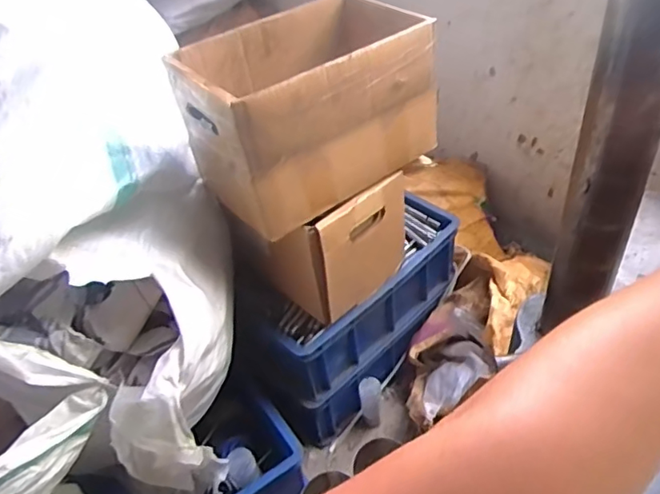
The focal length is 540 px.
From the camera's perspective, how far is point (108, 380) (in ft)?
2.342

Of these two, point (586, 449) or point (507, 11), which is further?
point (507, 11)

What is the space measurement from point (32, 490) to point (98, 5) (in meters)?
0.771

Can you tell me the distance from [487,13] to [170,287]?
843mm

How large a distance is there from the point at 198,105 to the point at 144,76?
482mm

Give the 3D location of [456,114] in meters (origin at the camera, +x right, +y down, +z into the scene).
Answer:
(0.316, -0.330, 1.300)

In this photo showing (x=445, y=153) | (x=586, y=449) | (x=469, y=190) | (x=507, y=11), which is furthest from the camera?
(x=445, y=153)

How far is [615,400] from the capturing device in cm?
23.4

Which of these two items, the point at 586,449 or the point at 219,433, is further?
the point at 219,433

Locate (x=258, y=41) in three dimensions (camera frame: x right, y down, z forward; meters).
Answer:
(-0.097, -0.287, 0.758)

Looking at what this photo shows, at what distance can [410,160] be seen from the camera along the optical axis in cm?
79.4

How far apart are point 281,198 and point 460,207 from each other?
62.4cm

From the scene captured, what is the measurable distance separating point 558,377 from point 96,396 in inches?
23.76

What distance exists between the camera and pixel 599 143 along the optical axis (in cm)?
42.3

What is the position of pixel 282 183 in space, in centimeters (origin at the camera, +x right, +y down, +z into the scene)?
(-5.3, -7.9, 66.4)

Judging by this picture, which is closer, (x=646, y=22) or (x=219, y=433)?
(x=646, y=22)

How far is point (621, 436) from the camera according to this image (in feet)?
0.736

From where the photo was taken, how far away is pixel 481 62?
1.166m

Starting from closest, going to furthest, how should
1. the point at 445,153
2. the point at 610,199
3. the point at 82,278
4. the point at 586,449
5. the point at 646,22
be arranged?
the point at 586,449 → the point at 646,22 → the point at 610,199 → the point at 82,278 → the point at 445,153

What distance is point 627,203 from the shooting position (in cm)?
45.8

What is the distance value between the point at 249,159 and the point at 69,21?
21.48 inches

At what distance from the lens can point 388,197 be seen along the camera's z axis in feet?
2.649

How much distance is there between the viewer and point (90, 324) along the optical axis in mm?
744
